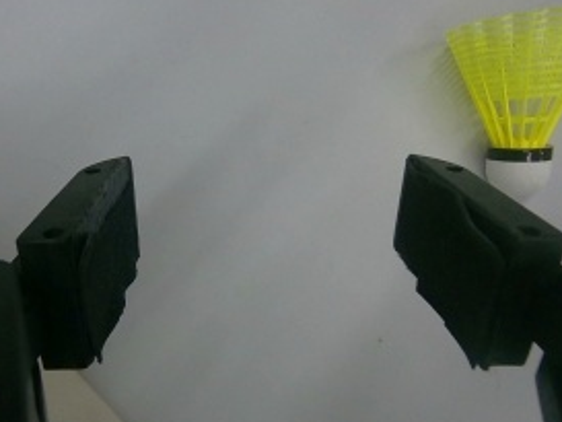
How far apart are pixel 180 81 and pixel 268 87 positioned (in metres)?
0.043

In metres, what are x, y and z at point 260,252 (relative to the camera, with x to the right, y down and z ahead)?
(-0.010, 0.019, 0.212)

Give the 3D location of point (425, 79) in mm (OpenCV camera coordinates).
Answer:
(73, -68, 237)

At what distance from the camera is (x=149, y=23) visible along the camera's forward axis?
8.35 inches

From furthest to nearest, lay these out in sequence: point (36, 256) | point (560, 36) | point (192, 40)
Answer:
point (192, 40) → point (560, 36) → point (36, 256)

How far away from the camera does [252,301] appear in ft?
0.688

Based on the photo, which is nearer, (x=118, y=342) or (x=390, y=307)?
(x=118, y=342)

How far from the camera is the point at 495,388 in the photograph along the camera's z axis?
22.8 cm

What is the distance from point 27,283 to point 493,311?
7.9 cm

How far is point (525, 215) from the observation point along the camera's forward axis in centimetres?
8.4

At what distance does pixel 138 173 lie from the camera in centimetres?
20.5

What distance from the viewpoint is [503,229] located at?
0.080 metres

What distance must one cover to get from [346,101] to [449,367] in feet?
0.456

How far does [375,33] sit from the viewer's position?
0.234 meters

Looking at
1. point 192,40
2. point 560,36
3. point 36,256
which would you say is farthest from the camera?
point 192,40

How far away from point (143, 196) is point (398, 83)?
140 mm

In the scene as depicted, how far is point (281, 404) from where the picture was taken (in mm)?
208

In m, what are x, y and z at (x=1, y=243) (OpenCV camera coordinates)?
(-0.127, 0.015, 0.190)

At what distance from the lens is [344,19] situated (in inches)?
9.12

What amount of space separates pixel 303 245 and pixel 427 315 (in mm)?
70

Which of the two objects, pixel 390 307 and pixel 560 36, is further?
pixel 390 307

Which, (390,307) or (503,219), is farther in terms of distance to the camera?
(390,307)

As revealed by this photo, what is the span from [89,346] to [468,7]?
252 mm
